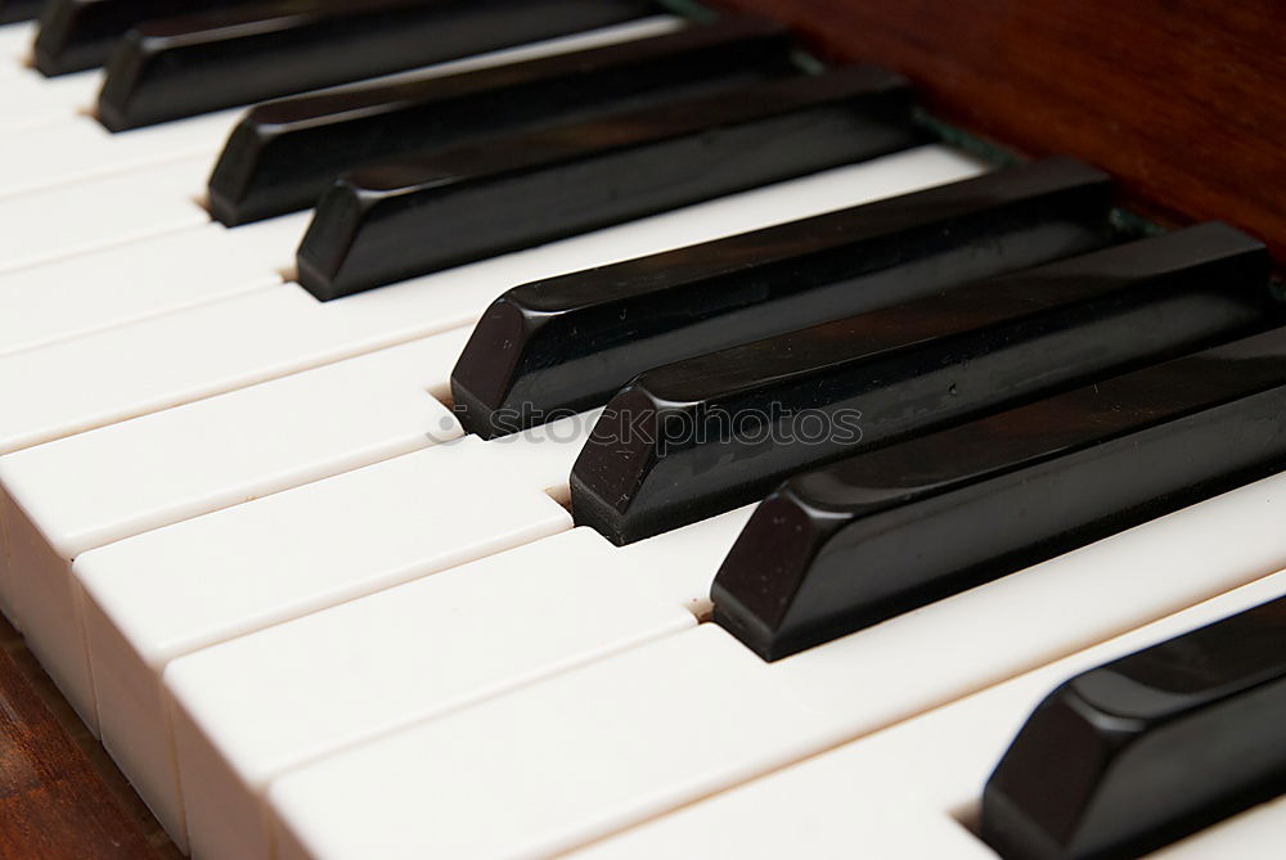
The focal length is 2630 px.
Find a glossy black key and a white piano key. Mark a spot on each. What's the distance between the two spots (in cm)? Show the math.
Glossy black key: pixel (905, 373), depth ≈ 28.9 cm
White piano key: pixel (283, 573), depth ≈ 26.7 cm
Difference in the image plane ≈ 6.9 cm
Depth difference = 28.9 - 26.7 = 2.2 cm
Distance = sqrt(difference in the image plane^2 + depth difference^2) = sqrt(6.9^2 + 2.2^2) = 7.2 cm
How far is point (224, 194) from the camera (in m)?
0.346
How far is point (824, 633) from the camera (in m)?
0.260
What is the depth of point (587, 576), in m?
0.267
